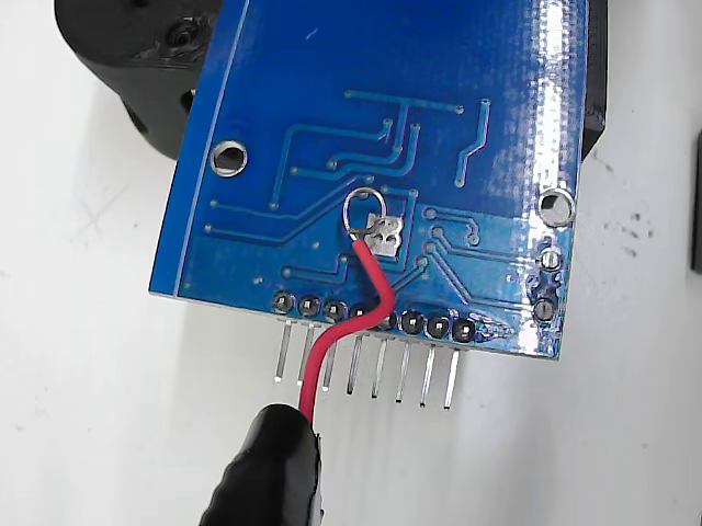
[request] Give the pixel coordinates of the white table.
[reply] [88, 384]
[request] how far away is the surface at [672, 27] from the camera in this shot
(Unit: centimetres) A rough figure will do.
[reply] 25
